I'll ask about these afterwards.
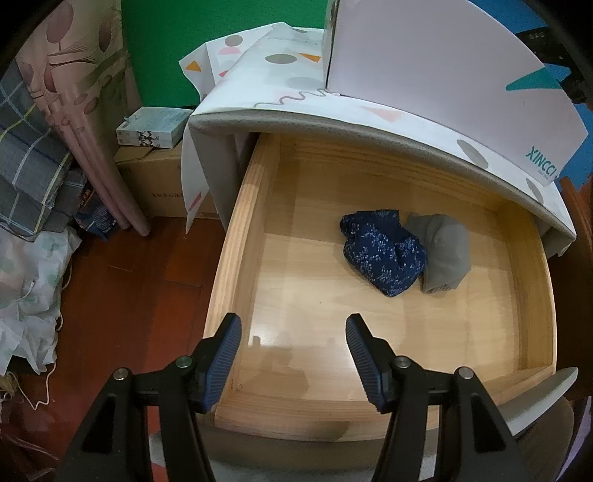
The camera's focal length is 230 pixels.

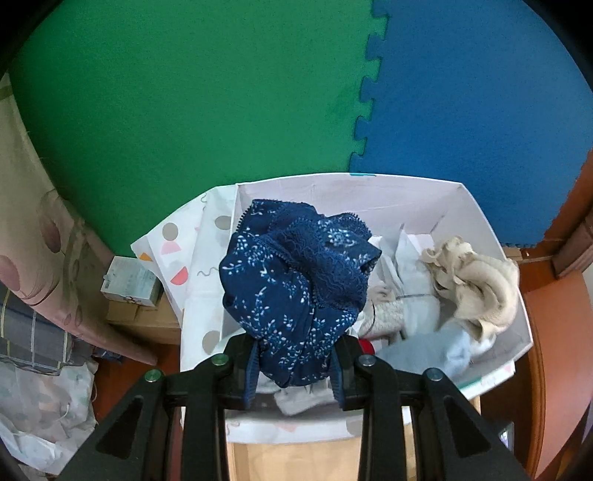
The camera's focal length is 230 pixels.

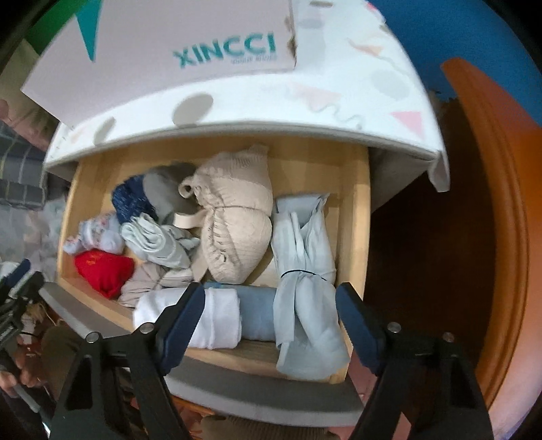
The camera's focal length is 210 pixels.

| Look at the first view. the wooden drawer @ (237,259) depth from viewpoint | 15 centimetres |
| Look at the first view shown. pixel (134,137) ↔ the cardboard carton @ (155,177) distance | 13 centimetres |
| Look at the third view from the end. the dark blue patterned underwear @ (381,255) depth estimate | 20 centimetres |
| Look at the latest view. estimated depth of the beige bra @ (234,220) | 19 centimetres |
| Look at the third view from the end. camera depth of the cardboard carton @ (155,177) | 44 centimetres |
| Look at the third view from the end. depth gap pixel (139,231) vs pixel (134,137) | 12 centimetres |
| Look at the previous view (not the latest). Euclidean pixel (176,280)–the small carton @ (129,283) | 27 centimetres |
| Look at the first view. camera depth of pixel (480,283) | 23 centimetres |
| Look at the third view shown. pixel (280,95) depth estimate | 11 centimetres |
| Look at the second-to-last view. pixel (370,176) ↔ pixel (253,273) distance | 20 centimetres |
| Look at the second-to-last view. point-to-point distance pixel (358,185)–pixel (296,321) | 20 centimetres |
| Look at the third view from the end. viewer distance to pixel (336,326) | 20 centimetres |
